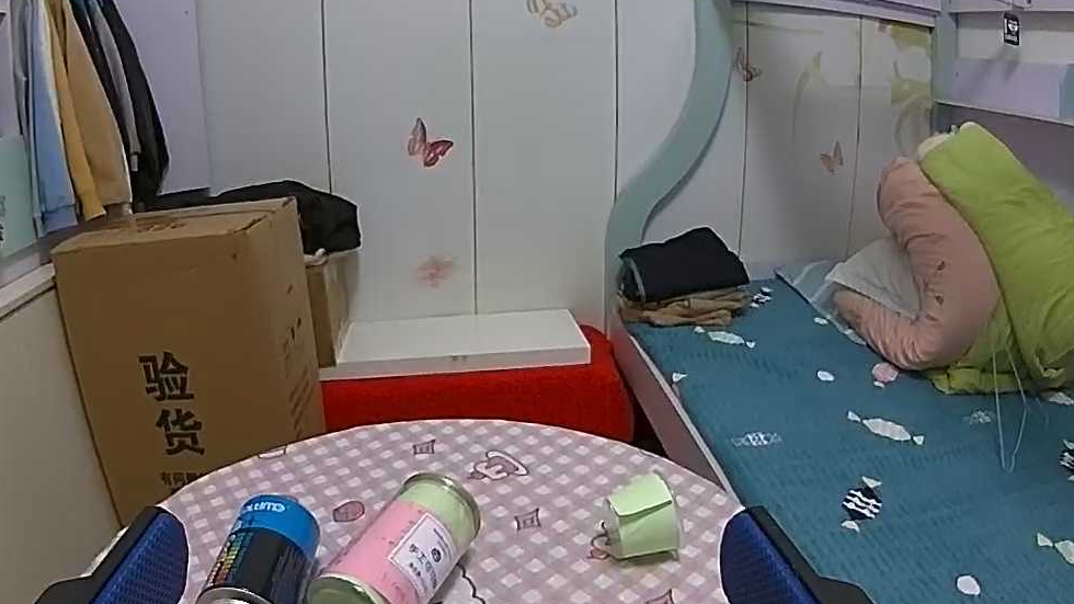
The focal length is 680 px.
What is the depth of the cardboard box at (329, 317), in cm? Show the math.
Real size ≈ 28.1 cm
Endpoints: (329, 254), (329, 365)
Size in pixels = 365 - 254 = 111 px
Distance = focal length × real size / size in pixels = 680 × 28.1 / 111 = 172.1 cm
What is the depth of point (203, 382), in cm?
124.1
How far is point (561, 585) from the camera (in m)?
0.465
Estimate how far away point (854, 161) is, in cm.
181.4
